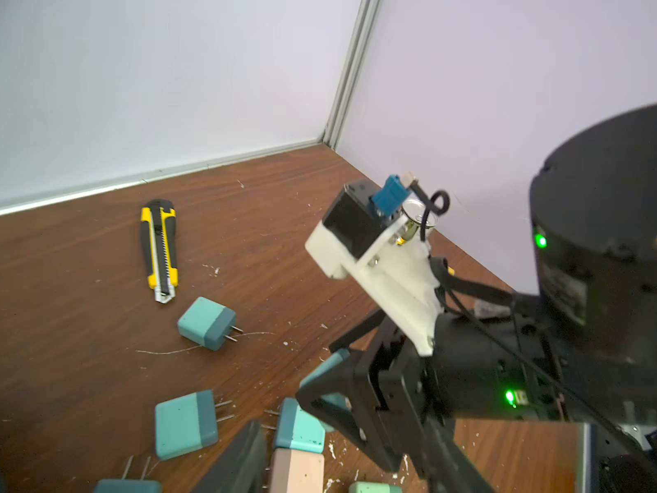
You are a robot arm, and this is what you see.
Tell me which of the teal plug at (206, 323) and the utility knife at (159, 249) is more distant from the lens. I think the utility knife.
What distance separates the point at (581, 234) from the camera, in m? The point at (581, 234) sits about 0.070 meters away.
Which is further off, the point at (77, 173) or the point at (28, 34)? The point at (77, 173) is more distant.
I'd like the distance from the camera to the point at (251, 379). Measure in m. Roughly 0.291 meters from the viewpoint.
